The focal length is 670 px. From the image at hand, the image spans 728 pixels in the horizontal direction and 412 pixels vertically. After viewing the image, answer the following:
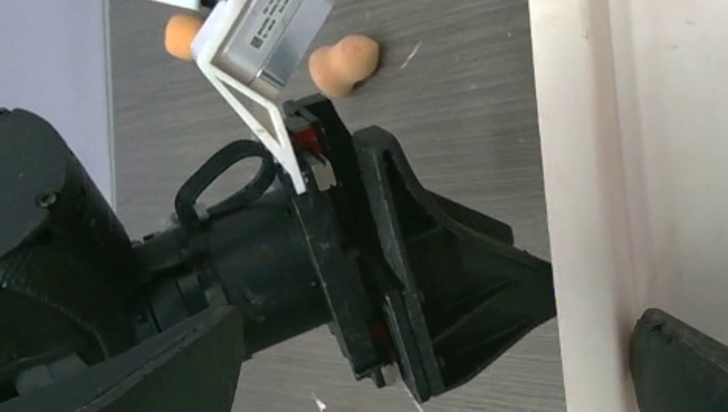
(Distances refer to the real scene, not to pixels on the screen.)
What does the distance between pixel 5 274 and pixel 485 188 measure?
1.061 ft

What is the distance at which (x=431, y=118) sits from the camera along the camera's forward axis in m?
0.480

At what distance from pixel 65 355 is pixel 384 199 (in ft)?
0.357

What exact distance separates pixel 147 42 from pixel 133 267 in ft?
1.833

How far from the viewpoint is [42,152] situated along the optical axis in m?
0.187

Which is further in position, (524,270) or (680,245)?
(524,270)

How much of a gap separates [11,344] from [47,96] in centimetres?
70.9

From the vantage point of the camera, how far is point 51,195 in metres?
0.180

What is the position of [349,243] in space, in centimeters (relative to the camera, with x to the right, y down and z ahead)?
(-0.4, 1.4, 24.0)

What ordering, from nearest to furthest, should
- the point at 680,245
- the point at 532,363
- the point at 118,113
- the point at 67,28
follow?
the point at 680,245
the point at 532,363
the point at 118,113
the point at 67,28

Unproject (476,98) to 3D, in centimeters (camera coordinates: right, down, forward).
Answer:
(7.7, -7.3, 45.4)

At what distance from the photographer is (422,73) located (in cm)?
48.6

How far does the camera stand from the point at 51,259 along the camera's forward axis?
0.606ft

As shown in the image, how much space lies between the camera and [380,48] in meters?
0.512

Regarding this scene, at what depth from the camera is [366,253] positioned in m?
0.240

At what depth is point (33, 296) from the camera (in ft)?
0.606

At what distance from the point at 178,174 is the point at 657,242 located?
59.9 cm

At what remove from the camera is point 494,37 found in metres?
0.444

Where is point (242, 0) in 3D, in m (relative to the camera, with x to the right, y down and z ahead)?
(-0.036, -0.063, 0.215)

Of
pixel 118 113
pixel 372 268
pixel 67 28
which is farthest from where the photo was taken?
pixel 67 28

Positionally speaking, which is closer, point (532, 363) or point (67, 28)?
point (532, 363)

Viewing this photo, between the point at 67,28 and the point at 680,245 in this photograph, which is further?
the point at 67,28

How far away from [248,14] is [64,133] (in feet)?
2.311
